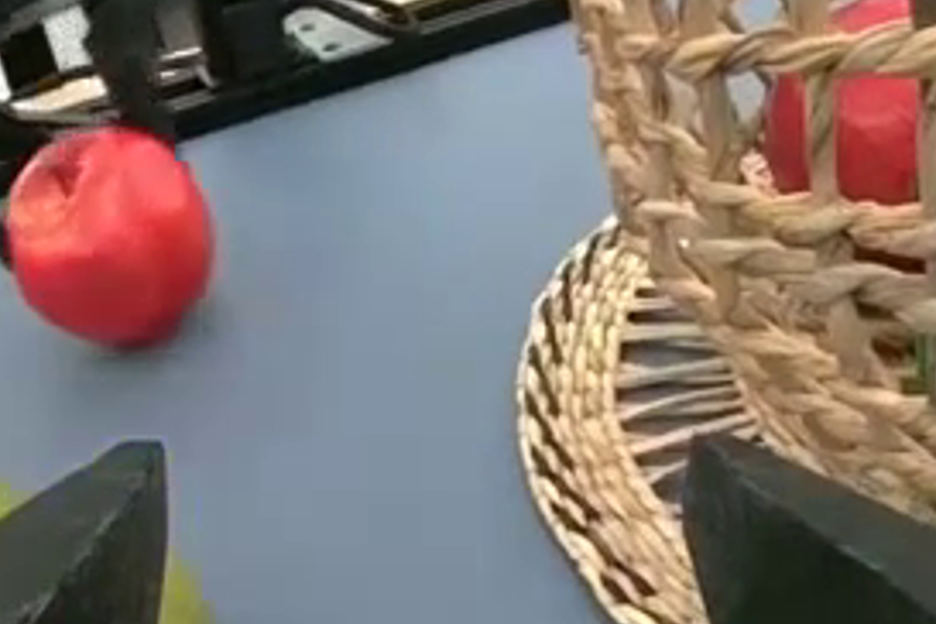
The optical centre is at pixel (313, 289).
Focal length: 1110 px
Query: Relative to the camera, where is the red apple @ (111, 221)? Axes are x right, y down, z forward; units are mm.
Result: (-72, -24, 386)
